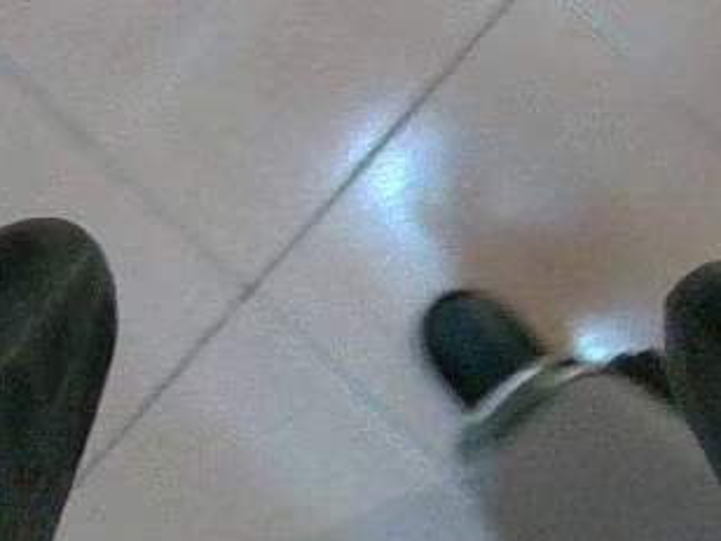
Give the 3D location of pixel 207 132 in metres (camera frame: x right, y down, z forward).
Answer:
(-0.108, -0.096, 0.661)

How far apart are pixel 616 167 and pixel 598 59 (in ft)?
0.235

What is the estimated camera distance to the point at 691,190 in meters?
0.627

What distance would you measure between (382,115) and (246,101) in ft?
0.311

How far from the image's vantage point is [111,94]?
665 mm

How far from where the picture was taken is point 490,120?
637 millimetres

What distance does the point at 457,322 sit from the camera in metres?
0.613

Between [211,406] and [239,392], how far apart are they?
0.024 metres

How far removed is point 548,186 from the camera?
63.8 centimetres

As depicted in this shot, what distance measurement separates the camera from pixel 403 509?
68.1cm

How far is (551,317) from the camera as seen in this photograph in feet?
2.107

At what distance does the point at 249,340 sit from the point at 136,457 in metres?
0.126

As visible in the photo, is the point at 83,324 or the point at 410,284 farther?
the point at 410,284

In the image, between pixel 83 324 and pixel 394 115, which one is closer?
pixel 83 324

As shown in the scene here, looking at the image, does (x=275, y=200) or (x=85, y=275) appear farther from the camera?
(x=275, y=200)

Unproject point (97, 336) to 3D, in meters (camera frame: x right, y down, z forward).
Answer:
(-0.027, 0.007, 0.097)

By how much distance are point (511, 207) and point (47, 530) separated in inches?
22.65

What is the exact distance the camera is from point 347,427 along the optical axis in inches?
26.64

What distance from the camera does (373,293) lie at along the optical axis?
66.2 cm

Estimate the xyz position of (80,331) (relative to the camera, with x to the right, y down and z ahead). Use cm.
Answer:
(-2.7, 0.6, 9.1)

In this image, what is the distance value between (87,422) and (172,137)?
0.587m
